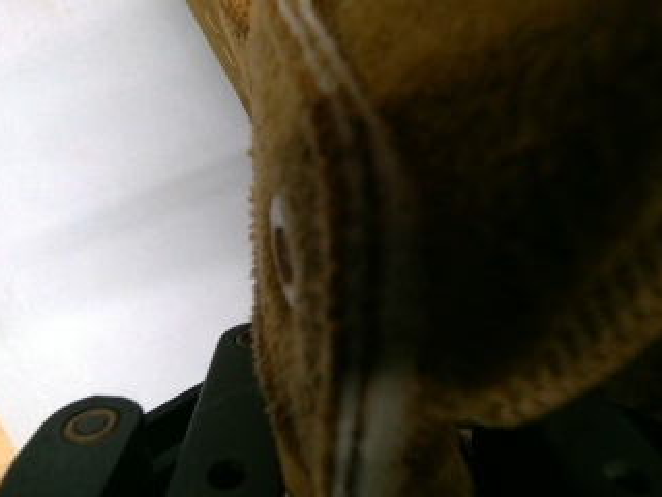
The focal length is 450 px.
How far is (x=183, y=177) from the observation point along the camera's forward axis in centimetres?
16.7

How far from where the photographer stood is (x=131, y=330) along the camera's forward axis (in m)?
0.180

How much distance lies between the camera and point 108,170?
0.165 meters

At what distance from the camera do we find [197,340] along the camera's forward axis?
0.600 feet

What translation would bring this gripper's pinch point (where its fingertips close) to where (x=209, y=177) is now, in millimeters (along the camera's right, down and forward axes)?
(-55, -33, 55)

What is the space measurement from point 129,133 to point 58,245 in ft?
0.170

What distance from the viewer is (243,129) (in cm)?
16.4

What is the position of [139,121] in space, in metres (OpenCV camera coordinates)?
(-0.070, -0.046, 0.161)

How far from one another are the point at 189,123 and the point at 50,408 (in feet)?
0.442

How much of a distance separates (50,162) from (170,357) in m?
0.088

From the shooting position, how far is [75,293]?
6.88 inches

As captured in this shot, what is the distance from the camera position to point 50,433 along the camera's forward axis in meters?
0.062

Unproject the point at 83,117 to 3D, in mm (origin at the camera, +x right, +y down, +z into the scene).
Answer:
(-89, -47, 159)

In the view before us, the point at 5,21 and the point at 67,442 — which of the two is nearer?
the point at 67,442

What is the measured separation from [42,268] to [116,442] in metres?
0.140

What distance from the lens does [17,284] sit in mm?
173

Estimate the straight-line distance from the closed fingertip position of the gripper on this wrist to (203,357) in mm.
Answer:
103

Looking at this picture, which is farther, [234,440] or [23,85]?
[23,85]

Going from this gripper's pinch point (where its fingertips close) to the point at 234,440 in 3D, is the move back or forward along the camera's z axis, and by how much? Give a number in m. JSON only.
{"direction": "back", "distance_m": 0.052}

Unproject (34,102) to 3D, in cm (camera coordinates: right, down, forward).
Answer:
(-10.6, -5.2, 15.7)

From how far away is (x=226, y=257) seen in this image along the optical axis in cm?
17.5

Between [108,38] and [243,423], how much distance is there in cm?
14.8

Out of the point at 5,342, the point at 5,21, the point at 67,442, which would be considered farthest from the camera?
the point at 5,342

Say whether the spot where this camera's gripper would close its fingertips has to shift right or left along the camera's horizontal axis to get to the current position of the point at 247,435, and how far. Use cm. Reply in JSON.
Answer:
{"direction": "left", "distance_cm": 2.1}

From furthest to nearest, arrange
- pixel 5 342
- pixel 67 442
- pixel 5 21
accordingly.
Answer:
pixel 5 342 → pixel 5 21 → pixel 67 442

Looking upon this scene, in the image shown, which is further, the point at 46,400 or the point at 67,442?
the point at 46,400

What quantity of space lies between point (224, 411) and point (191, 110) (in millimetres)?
126
